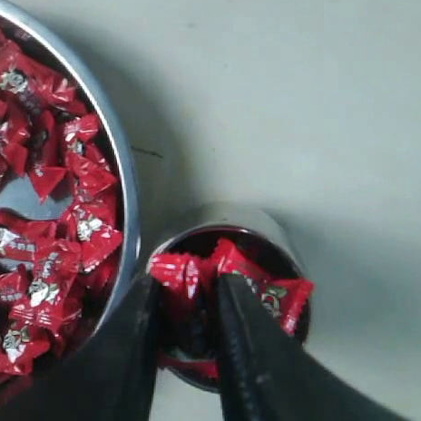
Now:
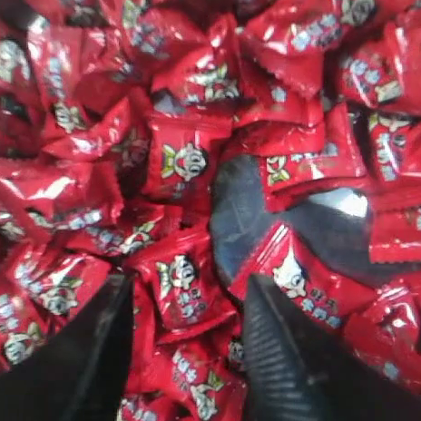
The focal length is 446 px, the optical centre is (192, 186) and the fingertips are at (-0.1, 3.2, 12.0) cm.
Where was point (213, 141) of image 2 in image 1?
out of view
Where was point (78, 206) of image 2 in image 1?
out of view
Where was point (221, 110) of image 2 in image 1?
out of view
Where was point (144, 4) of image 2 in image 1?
out of view
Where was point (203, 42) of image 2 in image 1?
out of view
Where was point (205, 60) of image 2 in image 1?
out of view
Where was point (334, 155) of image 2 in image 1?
out of view
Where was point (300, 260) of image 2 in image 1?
[5, 223]
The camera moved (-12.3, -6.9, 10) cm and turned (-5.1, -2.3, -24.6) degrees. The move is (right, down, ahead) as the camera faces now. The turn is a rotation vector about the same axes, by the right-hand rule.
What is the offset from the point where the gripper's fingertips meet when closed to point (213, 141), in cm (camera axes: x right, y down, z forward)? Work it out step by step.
Same point in image 1: out of view, so can't triangulate
Depth by eye ≈ 14.3 cm
Right of the camera = (x − centre x) × depth / focal length = (213 − 192) × 14.3 / 446 = 0.7 cm
Down from the camera = (y − centre y) × depth / focal length = (141 − 186) × 14.3 / 446 = -1.4 cm
Offset = (right, down, depth) − fingertips = (0.7, -1.4, 14.3) − (-0.1, 3.2, 12.0) = (0.8, -4.6, 2.3) cm
Between the fingers? no
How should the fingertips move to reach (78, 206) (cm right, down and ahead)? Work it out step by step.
Same point in image 1: out of view, so can't triangulate
Depth by eye ≈ 13.9 cm
Right of the camera = (x − centre x) × depth / focal length = (78 − 192) × 13.9 / 446 = -3.6 cm
Down from the camera = (y − centre y) × depth / focal length = (206 − 186) × 13.9 / 446 = 0.6 cm
Offset = (right, down, depth) − fingertips = (-3.6, 0.6, 13.9) − (-0.1, 3.2, 12.0) = (-3.5, -2.6, 1.9) cm
Between the fingers? no
